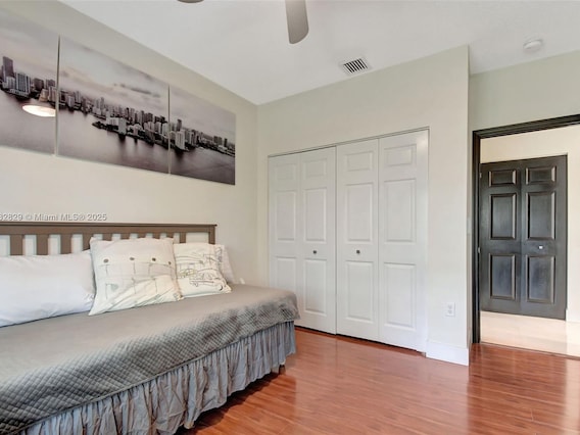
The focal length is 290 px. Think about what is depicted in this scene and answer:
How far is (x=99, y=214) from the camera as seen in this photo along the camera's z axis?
214 centimetres

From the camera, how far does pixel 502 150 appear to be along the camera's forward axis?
3.79m

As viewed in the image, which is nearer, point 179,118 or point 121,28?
point 121,28

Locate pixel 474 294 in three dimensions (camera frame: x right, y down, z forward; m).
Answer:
(1.79, 0.75, 2.76)

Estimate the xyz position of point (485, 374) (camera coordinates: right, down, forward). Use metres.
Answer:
(1.48, 1.18, 2.15)

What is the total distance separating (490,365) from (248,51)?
329cm

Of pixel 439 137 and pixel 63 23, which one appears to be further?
pixel 439 137

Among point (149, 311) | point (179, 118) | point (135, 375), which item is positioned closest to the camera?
point (135, 375)

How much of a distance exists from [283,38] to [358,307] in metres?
2.50

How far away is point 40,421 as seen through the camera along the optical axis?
1.10 metres

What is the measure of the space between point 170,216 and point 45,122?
1037mm

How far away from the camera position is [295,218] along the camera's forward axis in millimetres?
3330

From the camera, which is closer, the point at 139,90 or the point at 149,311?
the point at 149,311

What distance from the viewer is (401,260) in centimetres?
264

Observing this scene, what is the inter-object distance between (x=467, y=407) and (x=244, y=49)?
306cm

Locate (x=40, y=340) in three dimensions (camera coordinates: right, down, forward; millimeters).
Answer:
(-1079, 533, 1317)

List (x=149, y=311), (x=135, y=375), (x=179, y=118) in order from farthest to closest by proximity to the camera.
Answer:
(x=179, y=118), (x=149, y=311), (x=135, y=375)

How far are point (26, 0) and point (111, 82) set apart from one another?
1.85 feet

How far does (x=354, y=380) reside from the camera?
2089mm

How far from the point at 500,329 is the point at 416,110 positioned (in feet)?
8.54

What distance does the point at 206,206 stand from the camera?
2.94m

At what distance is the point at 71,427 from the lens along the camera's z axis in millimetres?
1167

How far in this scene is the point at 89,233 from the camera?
2.07m
